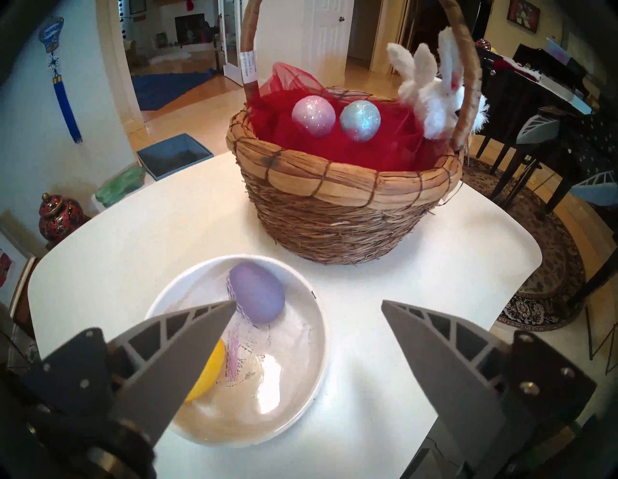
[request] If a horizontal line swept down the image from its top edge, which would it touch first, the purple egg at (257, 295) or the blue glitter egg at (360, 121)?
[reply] the blue glitter egg
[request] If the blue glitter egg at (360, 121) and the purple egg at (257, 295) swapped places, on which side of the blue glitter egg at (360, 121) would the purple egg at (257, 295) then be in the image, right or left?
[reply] right
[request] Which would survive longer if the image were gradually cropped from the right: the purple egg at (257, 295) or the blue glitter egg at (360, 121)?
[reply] the purple egg
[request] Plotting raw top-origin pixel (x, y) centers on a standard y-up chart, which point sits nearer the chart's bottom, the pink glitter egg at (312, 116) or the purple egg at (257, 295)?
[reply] the pink glitter egg
